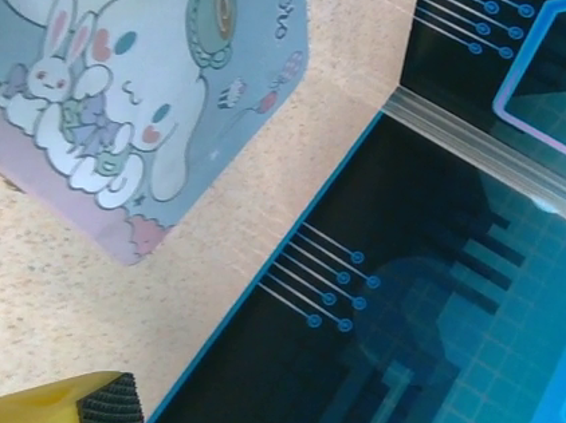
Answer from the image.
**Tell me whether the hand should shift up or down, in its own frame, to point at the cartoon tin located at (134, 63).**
up

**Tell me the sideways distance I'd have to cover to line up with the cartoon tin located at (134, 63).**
0.069 m left

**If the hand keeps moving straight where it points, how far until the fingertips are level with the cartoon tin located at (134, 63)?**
0.084 m

